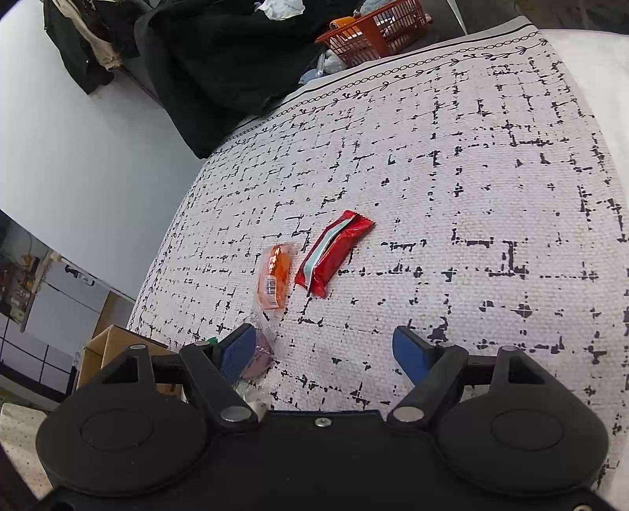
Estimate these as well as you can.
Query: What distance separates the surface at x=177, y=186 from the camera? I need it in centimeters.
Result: It's 138.6 cm away.
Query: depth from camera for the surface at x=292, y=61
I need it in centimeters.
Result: That's 45.9 cm.
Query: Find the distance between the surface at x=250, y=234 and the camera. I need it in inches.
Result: I'd say 12.5 in.
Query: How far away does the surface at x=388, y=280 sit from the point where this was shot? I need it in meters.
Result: Maybe 0.182 m.
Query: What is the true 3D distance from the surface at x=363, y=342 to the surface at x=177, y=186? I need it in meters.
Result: Around 1.520 m, point to point.
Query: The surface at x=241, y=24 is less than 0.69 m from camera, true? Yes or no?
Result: yes
